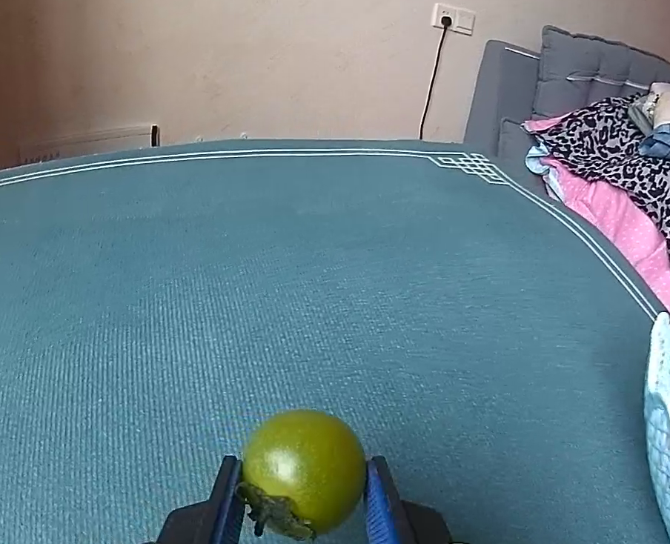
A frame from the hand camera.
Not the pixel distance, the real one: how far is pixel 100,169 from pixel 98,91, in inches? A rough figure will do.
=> ~39 in.
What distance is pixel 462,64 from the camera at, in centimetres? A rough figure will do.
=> ~154 cm.
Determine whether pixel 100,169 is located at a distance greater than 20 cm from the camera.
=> Yes.
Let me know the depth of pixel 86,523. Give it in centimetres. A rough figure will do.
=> ~12 cm.
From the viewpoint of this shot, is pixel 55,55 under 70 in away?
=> Yes.
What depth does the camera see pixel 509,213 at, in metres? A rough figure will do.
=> ~0.39 m.
